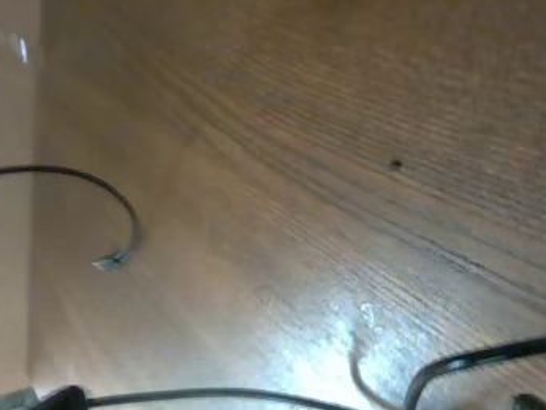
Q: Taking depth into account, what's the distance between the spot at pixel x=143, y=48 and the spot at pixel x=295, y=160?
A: 16.6 centimeters
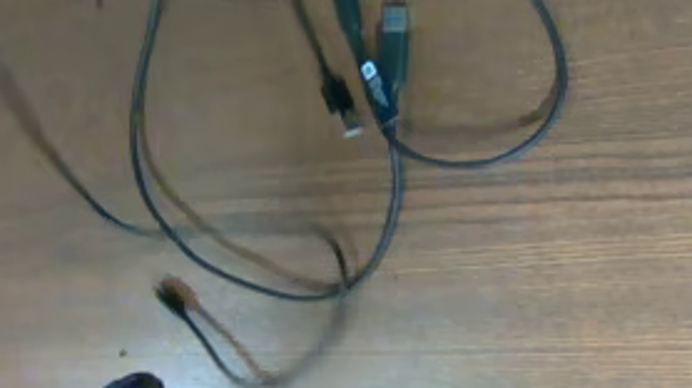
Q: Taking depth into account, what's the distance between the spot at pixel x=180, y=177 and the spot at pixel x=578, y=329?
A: 24.7 centimeters
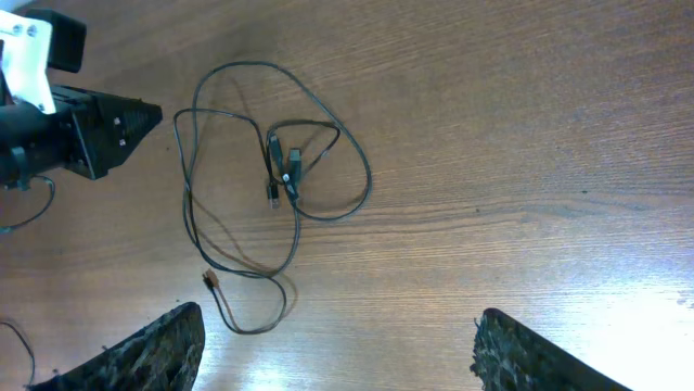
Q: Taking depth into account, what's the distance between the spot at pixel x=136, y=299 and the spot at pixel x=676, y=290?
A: 64.7 centimeters
